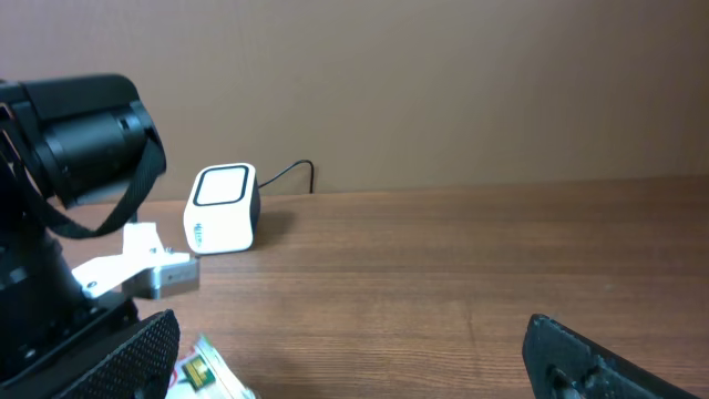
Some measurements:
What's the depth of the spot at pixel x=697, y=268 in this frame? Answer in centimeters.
Depth: 37.8 centimeters.

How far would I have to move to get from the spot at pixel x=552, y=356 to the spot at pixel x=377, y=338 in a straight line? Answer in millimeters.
approx 267 millimeters

